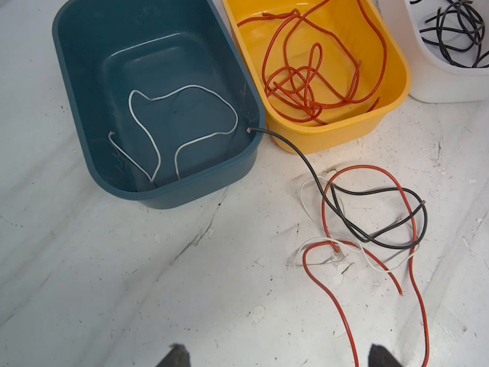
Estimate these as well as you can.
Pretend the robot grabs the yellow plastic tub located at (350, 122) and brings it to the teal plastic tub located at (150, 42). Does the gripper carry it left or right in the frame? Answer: left
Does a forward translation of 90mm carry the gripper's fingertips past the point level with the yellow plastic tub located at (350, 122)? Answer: no
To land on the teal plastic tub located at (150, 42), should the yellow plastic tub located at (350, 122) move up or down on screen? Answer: up
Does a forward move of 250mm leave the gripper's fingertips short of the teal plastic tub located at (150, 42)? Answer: yes
